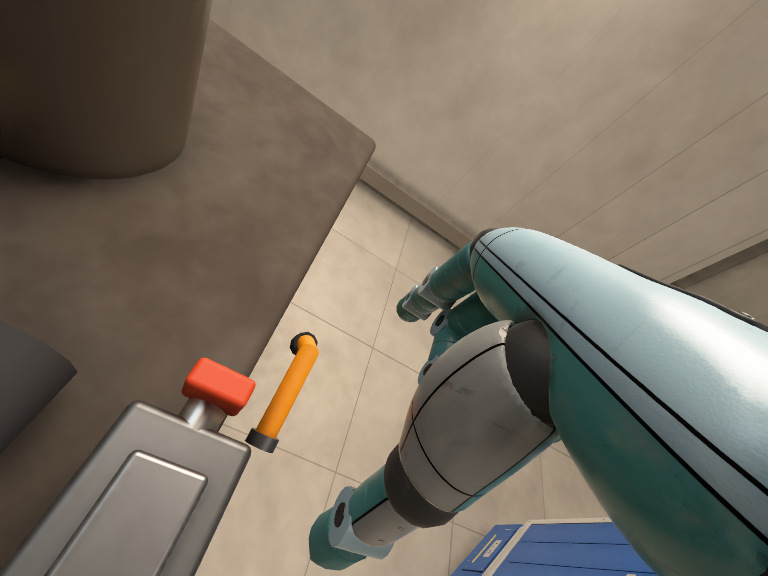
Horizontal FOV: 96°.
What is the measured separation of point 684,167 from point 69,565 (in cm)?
199.0

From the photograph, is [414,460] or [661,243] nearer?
[414,460]

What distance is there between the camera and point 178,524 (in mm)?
181

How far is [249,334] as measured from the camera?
0.35 m

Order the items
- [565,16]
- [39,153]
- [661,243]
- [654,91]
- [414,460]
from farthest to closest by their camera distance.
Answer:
[661,243]
[654,91]
[565,16]
[39,153]
[414,460]

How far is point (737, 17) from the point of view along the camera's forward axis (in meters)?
1.09

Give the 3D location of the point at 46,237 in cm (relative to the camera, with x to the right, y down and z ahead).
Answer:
(-29.0, -4.3, 29.5)

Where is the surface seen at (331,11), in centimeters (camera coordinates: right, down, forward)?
(-20.2, -106.5, 132.2)

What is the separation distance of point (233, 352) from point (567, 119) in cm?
158.4

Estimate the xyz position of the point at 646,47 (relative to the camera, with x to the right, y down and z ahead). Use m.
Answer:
(0.912, -0.835, 1.191)

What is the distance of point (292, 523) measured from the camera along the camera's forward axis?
898 millimetres

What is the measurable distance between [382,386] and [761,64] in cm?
169.9

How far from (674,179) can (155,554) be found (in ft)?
6.47

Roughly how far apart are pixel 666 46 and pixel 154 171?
162.0cm

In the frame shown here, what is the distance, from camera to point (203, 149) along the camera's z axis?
1.427 ft

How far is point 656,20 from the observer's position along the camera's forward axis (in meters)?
1.14

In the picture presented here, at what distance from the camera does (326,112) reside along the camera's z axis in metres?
0.63

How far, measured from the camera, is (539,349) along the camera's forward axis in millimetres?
80

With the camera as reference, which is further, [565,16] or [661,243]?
[661,243]

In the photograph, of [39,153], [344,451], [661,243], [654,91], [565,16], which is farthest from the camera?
[661,243]

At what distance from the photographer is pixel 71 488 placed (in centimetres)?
17.3

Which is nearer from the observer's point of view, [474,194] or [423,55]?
[423,55]

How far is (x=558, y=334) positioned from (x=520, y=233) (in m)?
0.05
